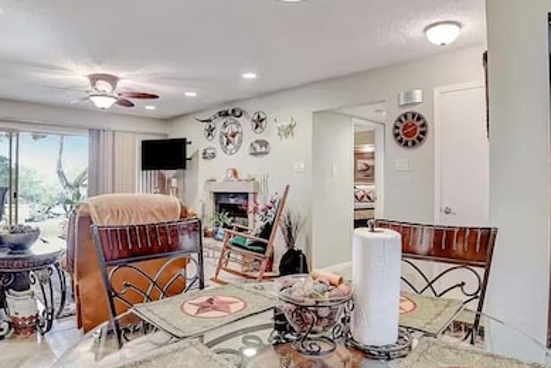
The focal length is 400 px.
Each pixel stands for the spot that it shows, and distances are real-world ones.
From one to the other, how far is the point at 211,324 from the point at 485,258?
1.13 m

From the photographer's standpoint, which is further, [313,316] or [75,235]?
[75,235]

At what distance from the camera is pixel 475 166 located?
341 centimetres

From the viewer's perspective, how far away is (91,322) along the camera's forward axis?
8.95 feet

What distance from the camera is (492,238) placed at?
1.63 m

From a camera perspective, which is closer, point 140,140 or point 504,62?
point 504,62

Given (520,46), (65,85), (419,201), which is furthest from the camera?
(65,85)

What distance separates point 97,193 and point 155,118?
1.70 meters

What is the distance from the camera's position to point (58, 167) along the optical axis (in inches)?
258

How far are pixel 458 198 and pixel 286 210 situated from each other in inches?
86.8

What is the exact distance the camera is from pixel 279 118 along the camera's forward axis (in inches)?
207

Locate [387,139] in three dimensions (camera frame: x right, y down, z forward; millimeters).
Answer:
(1137, -456, 4030)

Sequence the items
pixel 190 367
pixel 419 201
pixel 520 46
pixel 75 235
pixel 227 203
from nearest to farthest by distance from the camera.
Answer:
pixel 190 367 → pixel 520 46 → pixel 75 235 → pixel 419 201 → pixel 227 203

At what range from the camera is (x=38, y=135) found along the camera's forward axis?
6316 millimetres

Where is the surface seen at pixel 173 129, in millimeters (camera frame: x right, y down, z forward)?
(-1898, -1018, 7384)

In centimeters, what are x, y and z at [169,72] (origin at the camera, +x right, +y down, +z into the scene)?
(-117, -123, 438)

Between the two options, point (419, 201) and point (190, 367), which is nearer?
point (190, 367)

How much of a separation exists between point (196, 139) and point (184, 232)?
16.9 ft

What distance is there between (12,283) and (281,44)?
286 cm

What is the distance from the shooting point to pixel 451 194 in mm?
3541

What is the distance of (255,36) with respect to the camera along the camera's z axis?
3252 mm

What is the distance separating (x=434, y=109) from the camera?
366 cm

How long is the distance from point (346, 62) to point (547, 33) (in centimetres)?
218
